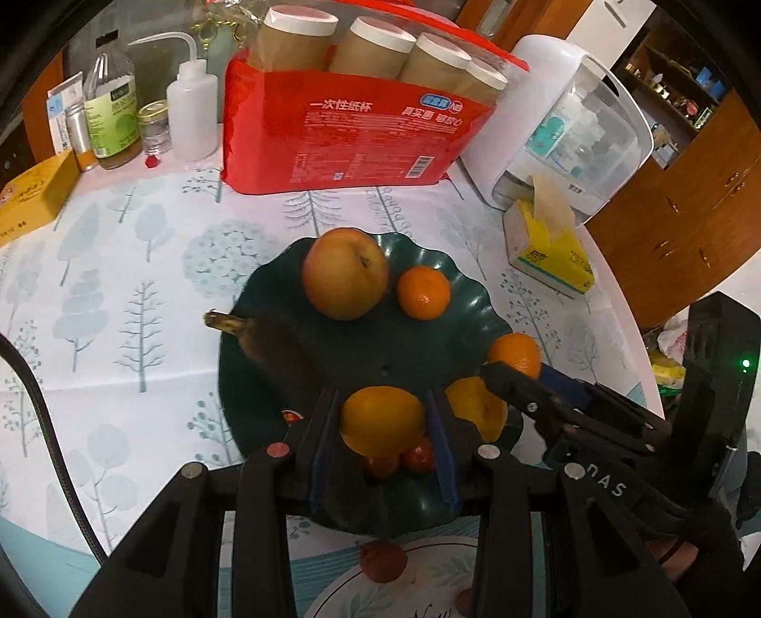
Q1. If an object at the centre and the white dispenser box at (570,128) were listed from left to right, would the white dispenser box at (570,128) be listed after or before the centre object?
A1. After.

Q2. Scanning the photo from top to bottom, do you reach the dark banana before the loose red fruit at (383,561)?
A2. Yes.

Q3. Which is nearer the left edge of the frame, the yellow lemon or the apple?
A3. The apple.

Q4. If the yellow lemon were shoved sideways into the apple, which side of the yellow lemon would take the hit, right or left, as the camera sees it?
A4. Left.

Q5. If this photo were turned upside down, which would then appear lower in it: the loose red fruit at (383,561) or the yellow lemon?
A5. The yellow lemon.

